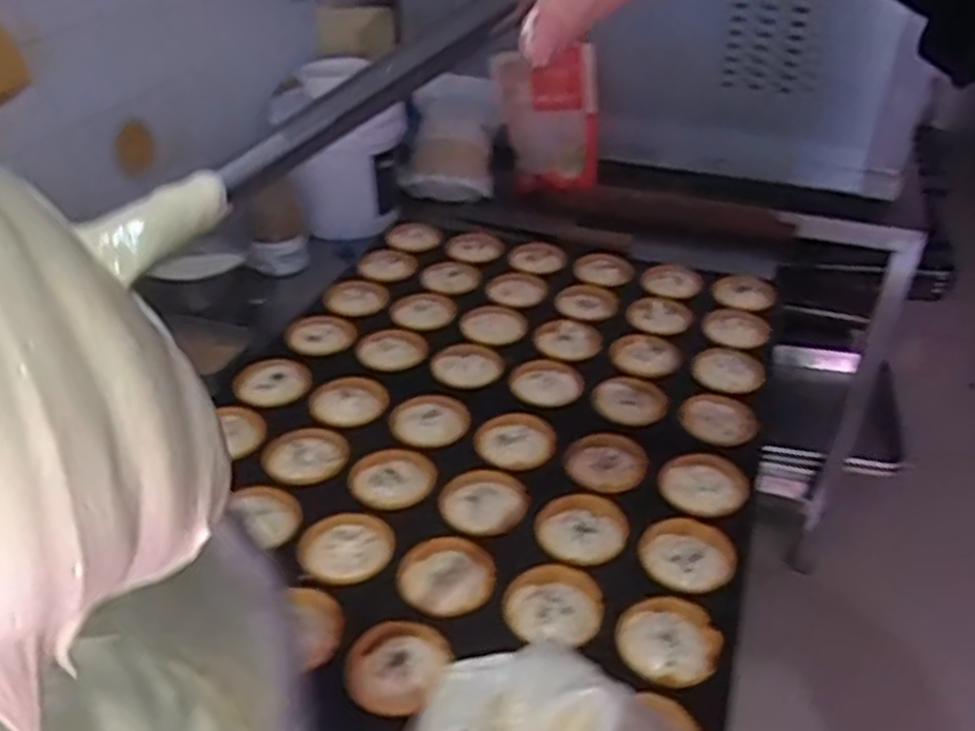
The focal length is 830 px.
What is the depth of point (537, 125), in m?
1.45
